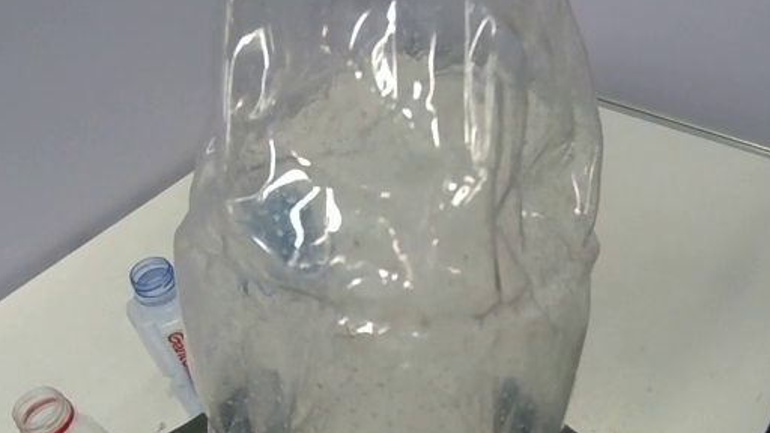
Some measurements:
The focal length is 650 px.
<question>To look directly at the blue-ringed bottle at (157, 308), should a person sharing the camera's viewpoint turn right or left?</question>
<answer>left</answer>
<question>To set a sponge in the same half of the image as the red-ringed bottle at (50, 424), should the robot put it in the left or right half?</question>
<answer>left</answer>
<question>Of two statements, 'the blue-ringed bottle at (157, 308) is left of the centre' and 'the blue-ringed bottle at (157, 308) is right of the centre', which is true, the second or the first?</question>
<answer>the first</answer>
